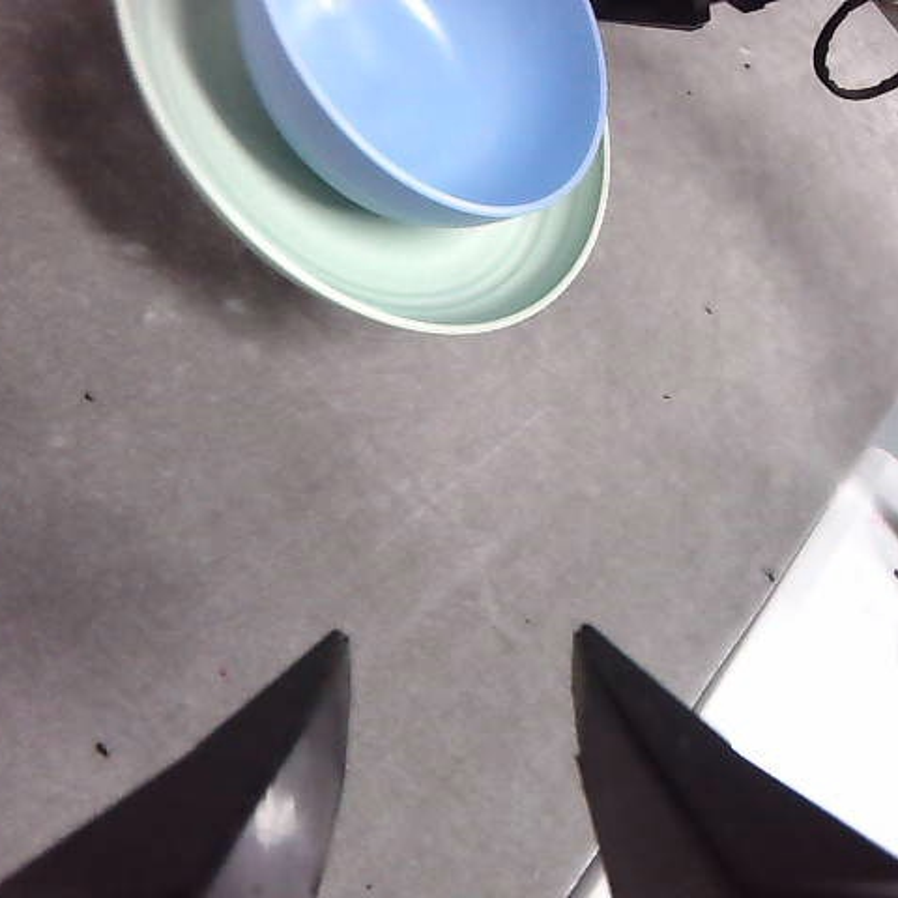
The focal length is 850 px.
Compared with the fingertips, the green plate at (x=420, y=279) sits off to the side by 20 mm left.
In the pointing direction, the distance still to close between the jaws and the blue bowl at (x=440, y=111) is 303 mm.
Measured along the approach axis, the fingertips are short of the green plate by 258 mm.
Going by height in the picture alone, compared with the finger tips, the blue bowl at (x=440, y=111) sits higher.
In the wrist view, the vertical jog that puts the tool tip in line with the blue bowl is 80 mm up.
